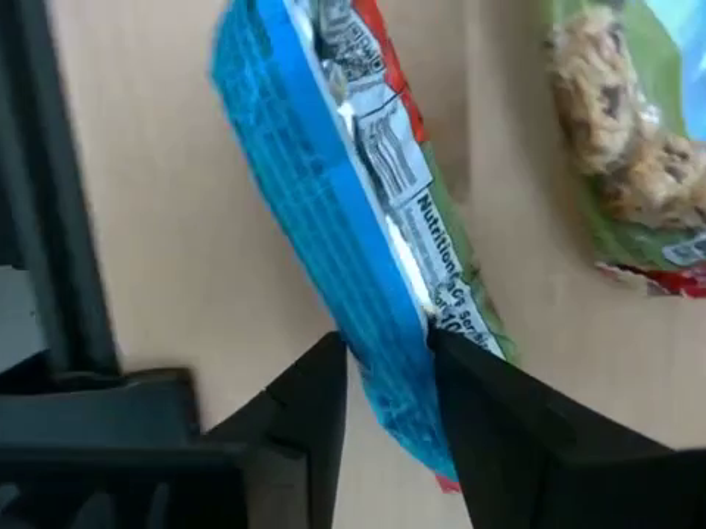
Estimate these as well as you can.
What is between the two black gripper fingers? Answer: The lower end of a blue-backed snack wrapper is between the fingers.
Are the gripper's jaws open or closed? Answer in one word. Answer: Open
Tell me the distance from the camera to the spot at column 416, row 341. Give it in mm. Answer: 86 mm
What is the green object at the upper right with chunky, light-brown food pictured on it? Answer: A snack package
